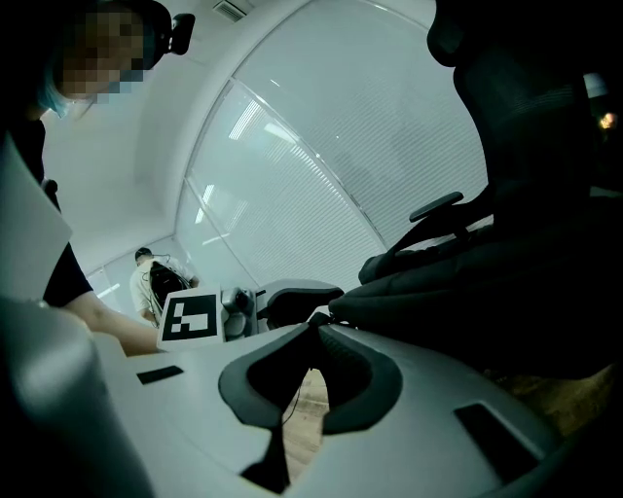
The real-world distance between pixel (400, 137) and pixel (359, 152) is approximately 9.5 inches.
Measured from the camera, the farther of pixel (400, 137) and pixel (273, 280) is pixel (273, 280).
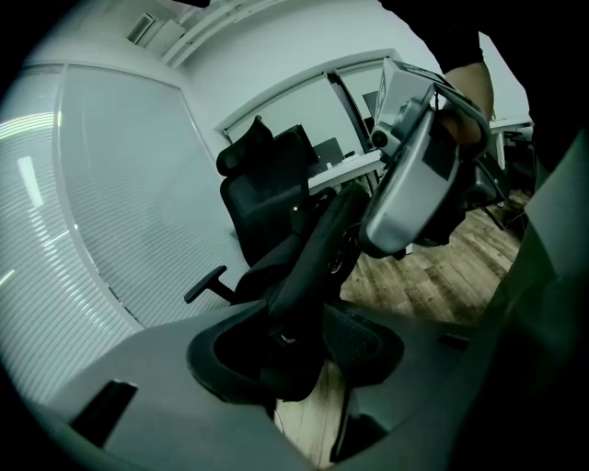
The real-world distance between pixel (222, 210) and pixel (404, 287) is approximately 60.1 inches.
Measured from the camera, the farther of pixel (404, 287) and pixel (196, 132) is pixel (196, 132).
